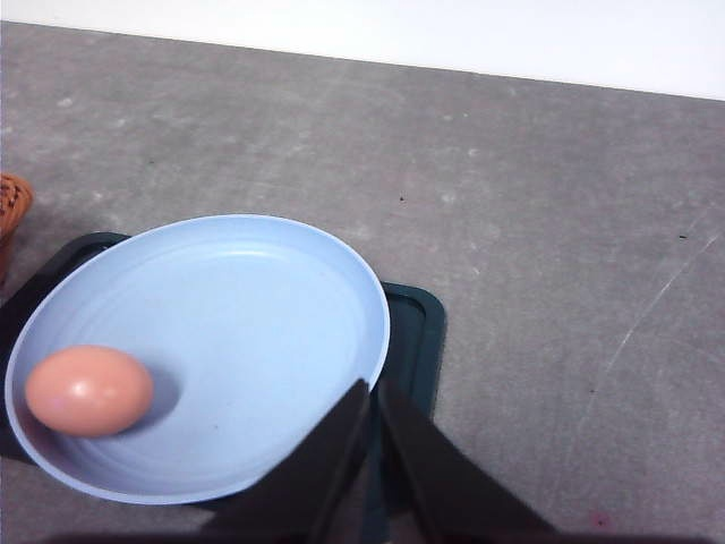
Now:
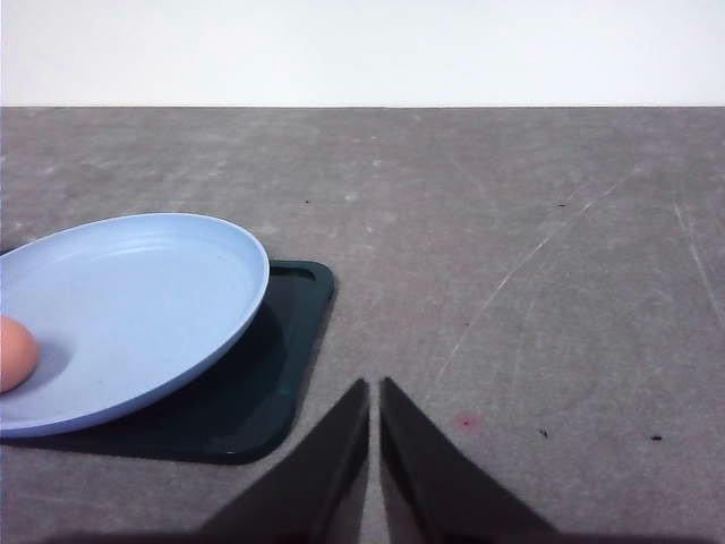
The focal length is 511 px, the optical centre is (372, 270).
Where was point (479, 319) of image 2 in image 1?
[604, 384]
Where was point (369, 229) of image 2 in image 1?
[473, 245]
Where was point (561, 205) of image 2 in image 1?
[681, 236]
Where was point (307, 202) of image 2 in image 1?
[402, 199]
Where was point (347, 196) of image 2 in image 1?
[444, 196]
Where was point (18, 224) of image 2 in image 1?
[97, 195]
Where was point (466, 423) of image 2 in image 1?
[600, 522]
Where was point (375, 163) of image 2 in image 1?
[471, 153]
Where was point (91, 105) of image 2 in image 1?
[154, 36]
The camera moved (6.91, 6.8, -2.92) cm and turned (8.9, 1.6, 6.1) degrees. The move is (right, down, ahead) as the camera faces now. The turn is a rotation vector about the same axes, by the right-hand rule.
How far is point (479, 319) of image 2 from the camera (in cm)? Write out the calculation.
In image 1: (604, 384)
Lens distortion: small
With the camera's turn undone = (604, 384) rotated by (-8.9, -1.6, -6.1) degrees = (612, 443)
Shift in x = 612 - 479 = 133 px
Pixels from centre = 612 - 372 = 240 px
Depth = (focal length * move right - pixels from centre * move ahead) / shift = (511 * 6.91 - 240 * (-2.92)) / 133 = (3531.01 - (-700.8)) / 133 = 4231.81 / 133 = 31.8 cm
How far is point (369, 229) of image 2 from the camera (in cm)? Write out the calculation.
In image 1: (473, 245)
Lens distortion: small
With the camera's turn undone = (473, 245) rotated by (-8.9, -1.6, -6.1) degrees = (460, 315)
Shift in x = 460 - 369 = 91 px
Pixels from centre = 460 - 372 = 88 px
Depth = (focal length * move right - pixels from centre * move ahead) / shift = (511 * 6.91 - 88 * (-2.92)) / 91 = (3531.01 - (-256.96)) / 91 = 3787.97 / 91 = 41.6 cm
